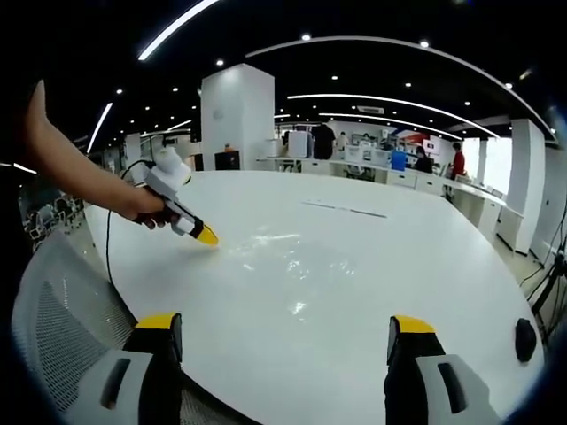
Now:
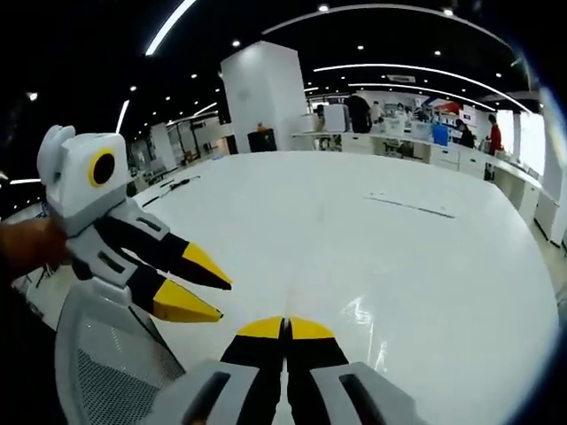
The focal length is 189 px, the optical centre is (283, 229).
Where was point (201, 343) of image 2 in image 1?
[147, 291]
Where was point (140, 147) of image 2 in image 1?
[112, 155]
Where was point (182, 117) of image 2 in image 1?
[156, 130]
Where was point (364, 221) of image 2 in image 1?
[297, 218]
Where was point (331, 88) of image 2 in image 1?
[302, 117]
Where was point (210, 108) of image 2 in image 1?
[184, 125]
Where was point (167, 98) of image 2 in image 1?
[147, 108]
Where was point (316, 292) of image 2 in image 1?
[244, 259]
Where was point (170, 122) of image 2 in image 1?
[144, 134]
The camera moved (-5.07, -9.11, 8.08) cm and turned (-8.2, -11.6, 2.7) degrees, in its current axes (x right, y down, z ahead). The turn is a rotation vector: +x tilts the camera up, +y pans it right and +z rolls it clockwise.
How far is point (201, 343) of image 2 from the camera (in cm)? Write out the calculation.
In image 1: (147, 291)
Lens distortion: too large to triangulate
Depth ≈ 21.9 cm
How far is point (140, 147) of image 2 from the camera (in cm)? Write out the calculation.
In image 1: (112, 155)
Lens distortion: too large to triangulate
Depth ≈ 410.9 cm
